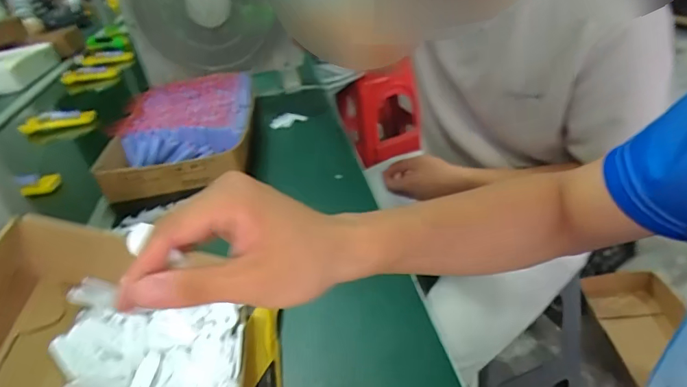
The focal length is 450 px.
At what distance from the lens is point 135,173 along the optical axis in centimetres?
65.6

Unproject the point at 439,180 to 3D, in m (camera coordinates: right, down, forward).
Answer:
(0.153, -0.021, 0.709)

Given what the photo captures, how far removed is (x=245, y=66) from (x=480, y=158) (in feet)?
2.014

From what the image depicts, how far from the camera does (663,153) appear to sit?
309 millimetres

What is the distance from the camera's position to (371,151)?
2.034 metres

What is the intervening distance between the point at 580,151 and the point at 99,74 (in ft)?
4.653

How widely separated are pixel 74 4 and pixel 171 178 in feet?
6.594

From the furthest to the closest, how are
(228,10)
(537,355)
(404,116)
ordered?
(404,116) → (537,355) → (228,10)

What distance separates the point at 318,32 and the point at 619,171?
1129mm

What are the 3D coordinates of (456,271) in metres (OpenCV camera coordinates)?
(0.092, 0.063, 0.359)

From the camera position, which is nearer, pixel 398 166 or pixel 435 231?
pixel 435 231

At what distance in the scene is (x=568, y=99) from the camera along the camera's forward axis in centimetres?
62.6

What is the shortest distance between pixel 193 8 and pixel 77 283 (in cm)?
71.1

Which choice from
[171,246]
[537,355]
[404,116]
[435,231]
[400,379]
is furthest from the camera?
[404,116]

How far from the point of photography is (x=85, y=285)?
0.418 m

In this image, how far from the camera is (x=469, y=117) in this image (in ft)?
2.350

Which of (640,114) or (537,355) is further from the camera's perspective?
(537,355)

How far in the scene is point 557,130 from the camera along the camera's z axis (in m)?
0.666

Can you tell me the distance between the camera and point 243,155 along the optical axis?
0.736 m

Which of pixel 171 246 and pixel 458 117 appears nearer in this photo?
pixel 171 246

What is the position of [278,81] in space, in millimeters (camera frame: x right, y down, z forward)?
(-156, -269, 1070)

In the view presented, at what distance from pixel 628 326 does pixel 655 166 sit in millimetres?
1210

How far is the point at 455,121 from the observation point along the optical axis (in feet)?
2.374
